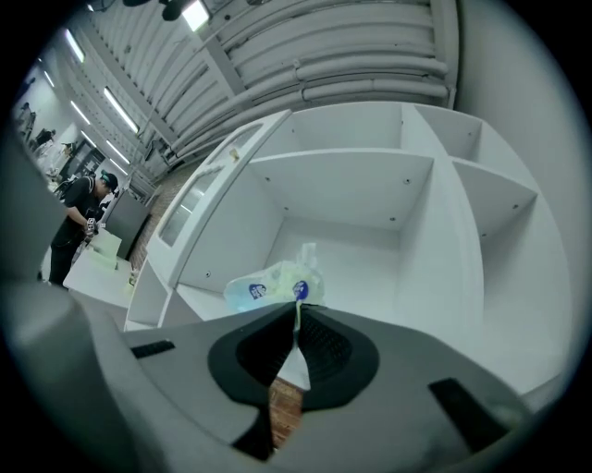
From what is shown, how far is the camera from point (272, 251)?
18.02 inches

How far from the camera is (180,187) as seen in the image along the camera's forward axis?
145.6cm

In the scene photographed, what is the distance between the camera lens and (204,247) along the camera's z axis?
25.1cm

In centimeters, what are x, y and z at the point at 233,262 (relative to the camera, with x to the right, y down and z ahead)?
(-15.7, 6.9, 32.5)

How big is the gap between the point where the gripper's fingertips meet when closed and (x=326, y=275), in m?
0.278

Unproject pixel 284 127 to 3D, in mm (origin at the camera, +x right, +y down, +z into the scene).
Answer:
(-42, -369, 405)

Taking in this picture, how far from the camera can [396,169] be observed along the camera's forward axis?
19.8cm

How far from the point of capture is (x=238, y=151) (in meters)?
0.332

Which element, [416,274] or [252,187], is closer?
[416,274]

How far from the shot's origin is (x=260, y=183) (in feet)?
1.187

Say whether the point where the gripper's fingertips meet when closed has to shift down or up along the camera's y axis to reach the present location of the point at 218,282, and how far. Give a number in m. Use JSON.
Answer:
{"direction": "down", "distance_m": 0.056}

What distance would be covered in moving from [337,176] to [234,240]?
272mm

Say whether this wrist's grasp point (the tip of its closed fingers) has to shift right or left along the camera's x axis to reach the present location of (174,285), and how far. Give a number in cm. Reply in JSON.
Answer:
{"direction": "left", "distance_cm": 21.6}

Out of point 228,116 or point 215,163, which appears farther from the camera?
point 228,116

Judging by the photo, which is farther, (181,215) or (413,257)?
(181,215)

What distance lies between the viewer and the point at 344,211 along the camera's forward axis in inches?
14.10

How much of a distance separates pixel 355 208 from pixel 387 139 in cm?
31.1

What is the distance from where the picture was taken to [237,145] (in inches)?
16.02

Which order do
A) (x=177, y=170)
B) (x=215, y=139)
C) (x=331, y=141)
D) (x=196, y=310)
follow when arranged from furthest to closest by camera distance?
1. (x=177, y=170)
2. (x=215, y=139)
3. (x=331, y=141)
4. (x=196, y=310)

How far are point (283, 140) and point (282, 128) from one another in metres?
0.042

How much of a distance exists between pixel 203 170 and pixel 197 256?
31.3 cm

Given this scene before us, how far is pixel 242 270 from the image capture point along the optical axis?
0.358 m

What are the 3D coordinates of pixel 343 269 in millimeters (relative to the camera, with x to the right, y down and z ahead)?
(125, 92, 357)

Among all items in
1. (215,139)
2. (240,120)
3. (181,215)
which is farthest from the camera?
(215,139)

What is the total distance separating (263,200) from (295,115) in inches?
14.07

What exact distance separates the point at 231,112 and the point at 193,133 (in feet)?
2.275

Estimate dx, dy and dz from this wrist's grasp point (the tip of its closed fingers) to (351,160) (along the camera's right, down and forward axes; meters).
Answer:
(0.102, -0.185, 0.114)
